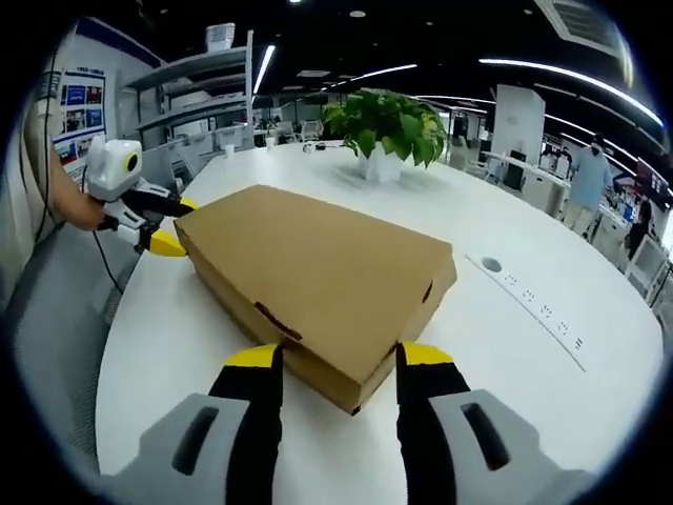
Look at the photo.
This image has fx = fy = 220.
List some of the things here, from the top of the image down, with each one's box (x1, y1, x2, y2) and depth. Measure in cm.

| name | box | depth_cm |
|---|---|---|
| gray metal shelf | [165, 73, 246, 99] | 220.8 |
| green potted plant | [323, 89, 447, 182] | 52.0 |
| white office chair | [301, 120, 323, 142] | 492.1 |
| white office chair | [277, 121, 293, 136] | 529.3 |
| white office chair | [177, 142, 207, 179] | 101.1 |
| white office chair | [484, 157, 505, 185] | 330.0 |

